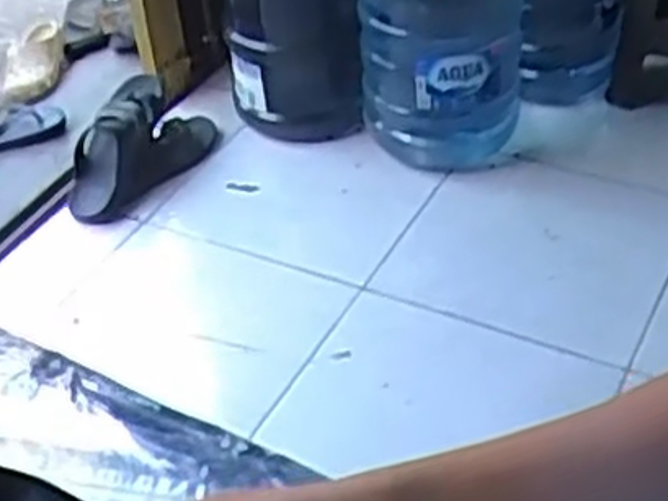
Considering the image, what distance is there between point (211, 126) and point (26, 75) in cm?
47.0

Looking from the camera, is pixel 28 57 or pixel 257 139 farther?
pixel 28 57

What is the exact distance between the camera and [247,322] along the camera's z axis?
63.08 inches

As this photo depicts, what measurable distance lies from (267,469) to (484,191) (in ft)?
3.989

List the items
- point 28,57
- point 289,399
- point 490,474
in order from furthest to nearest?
1. point 28,57
2. point 289,399
3. point 490,474

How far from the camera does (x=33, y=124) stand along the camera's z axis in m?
2.046

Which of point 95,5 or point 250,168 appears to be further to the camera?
point 95,5

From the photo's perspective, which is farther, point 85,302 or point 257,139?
point 257,139

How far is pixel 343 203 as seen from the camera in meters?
1.775

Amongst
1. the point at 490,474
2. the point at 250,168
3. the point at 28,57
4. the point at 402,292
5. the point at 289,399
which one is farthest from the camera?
the point at 28,57

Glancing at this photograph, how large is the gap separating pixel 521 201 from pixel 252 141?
492mm

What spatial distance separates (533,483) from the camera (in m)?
0.410

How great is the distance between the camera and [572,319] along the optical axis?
61.65 inches

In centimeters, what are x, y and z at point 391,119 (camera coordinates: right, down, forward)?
(9.4, -21.5, 179.6)

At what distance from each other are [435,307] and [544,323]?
157mm

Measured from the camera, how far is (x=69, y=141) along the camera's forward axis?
6.701 feet

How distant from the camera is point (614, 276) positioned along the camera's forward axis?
1641mm

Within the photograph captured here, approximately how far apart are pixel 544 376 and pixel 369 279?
1.001 feet

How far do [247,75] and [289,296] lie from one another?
428 millimetres

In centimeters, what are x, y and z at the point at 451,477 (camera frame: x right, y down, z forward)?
(4.3, 8.3, 40.6)

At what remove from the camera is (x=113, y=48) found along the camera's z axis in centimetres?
221.2

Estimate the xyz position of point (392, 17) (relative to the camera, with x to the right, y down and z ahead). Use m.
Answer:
(0.092, -0.363, 1.690)

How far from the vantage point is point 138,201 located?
184.9 cm
